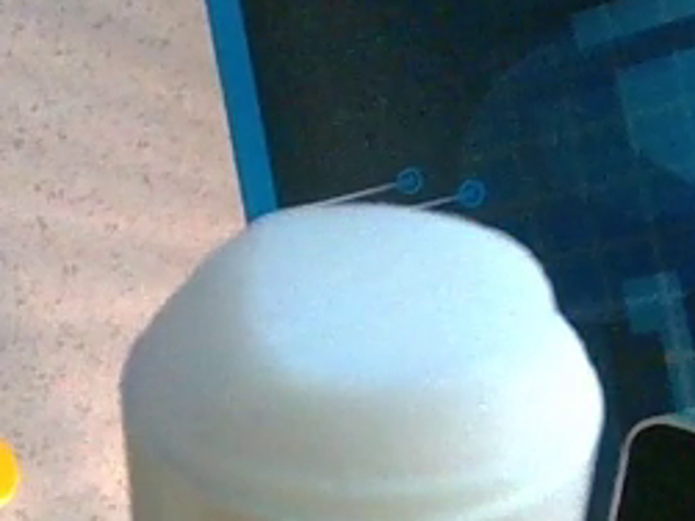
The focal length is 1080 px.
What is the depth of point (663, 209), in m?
0.657
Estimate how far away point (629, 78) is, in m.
0.667
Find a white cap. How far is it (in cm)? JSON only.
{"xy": [366, 403], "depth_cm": 4.4}
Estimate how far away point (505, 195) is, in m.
0.697
